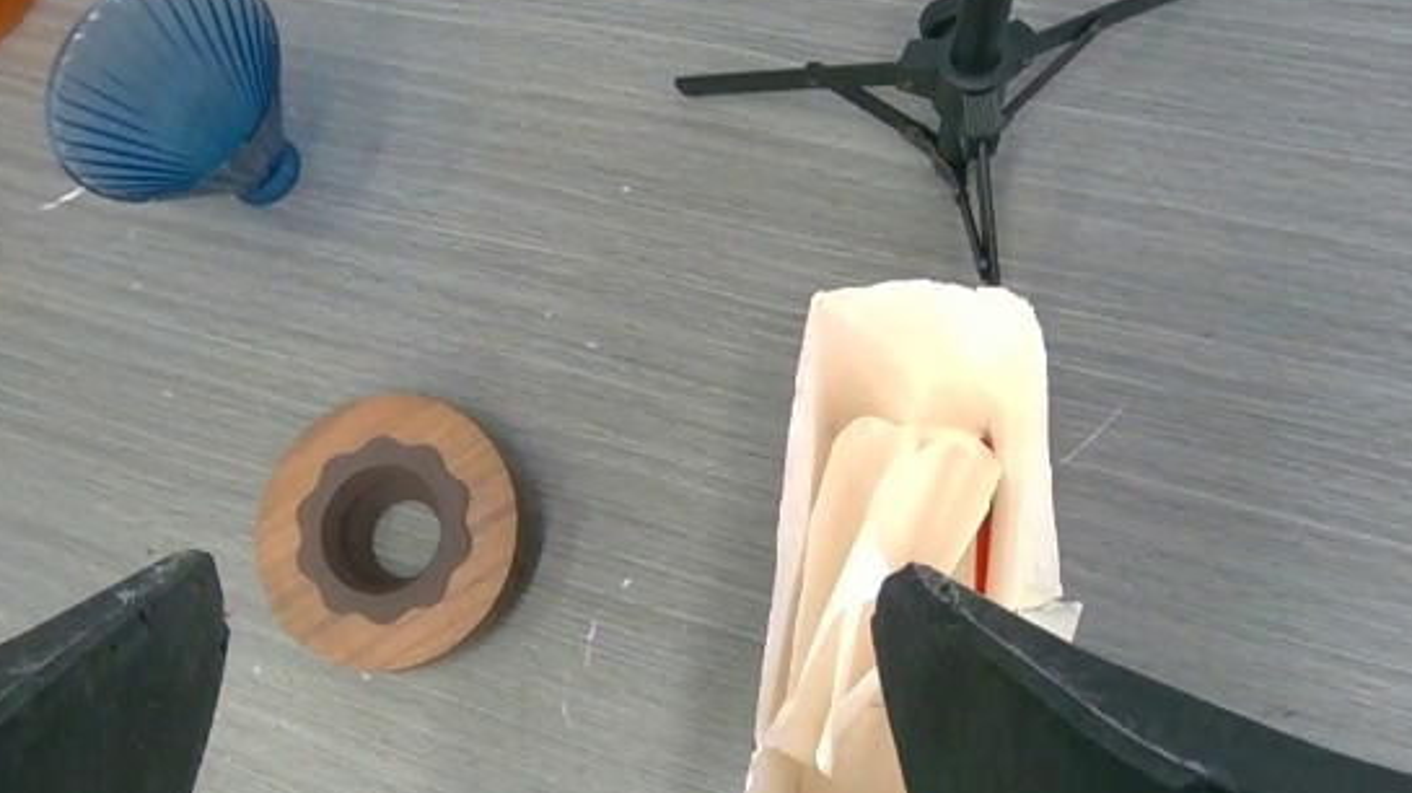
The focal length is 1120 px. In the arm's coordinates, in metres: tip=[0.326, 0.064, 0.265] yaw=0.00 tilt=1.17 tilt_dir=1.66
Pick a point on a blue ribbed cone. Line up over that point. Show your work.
Blue ribbed cone: pixel (167, 112)
Spot straight below the gripper: (719, 706)
Error right in the picture ≈ -0.203 m
Error up in the picture ≈ 0.230 m
Picture right, in the arm's axes = (cos(yaw), sin(yaw)) = (cos(0.00), sin(0.00)) = (1.000, 0.000)
Picture up, in the arm's axes = (-sin(yaw), cos(yaw)) = (0.000, 1.000)
Move = error right · picture right + error up · picture up = -0.203 · (1.000, 0.000) + 0.230 · (0.000, 1.000) = (-0.203, 0.230) m
New position = tip + move = (0.326, 0.064) + (-0.203, 0.230) = (0.123, 0.294) m
Distance to move = √((-0.203)² + 0.230²) = 0.307 m
Lined up to begin with (within 0.02 m)? 0.307 ≥ 0.02, so no
